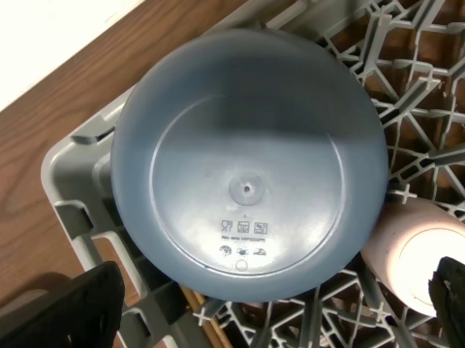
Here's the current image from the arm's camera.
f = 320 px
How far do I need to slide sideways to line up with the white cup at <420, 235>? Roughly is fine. right 8 cm
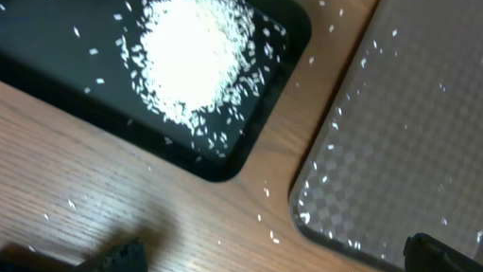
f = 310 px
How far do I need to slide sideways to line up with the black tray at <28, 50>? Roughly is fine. left 21 cm
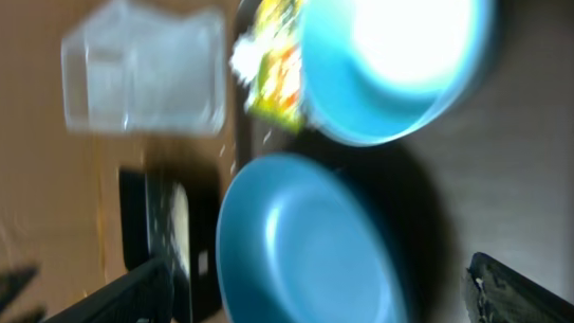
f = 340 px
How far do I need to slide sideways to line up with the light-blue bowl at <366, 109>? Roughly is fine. right 4 cm
